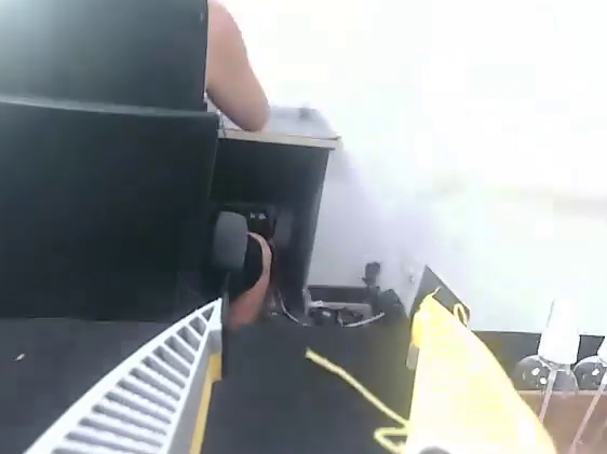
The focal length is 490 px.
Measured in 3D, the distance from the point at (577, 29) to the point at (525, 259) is 48.4 cm.
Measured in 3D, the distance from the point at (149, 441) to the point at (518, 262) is 119.8 cm.
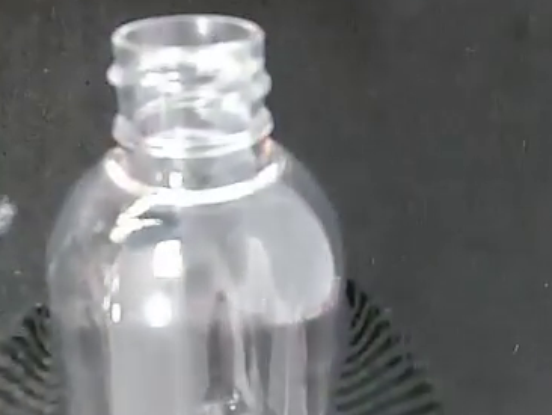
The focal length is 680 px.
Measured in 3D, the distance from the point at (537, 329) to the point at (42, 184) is 18.3 cm.
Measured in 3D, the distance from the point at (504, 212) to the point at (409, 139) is 4.5 cm.
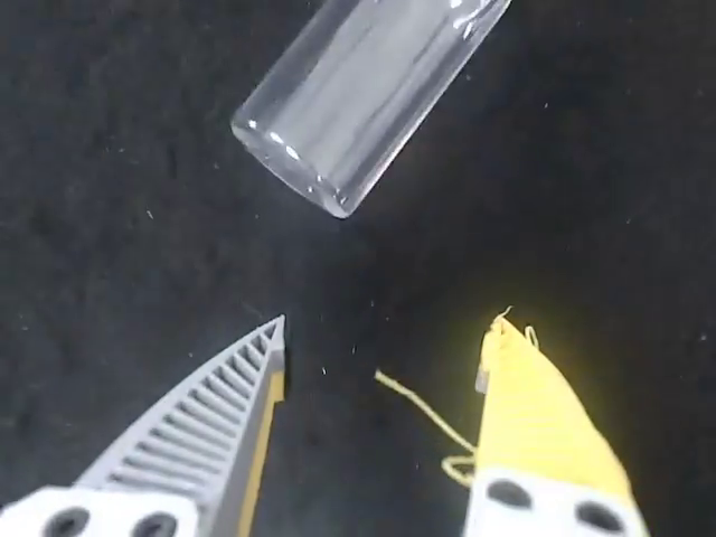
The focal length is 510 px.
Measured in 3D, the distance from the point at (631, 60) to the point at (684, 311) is 8.4 cm.
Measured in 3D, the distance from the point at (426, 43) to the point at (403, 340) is 8.7 cm.
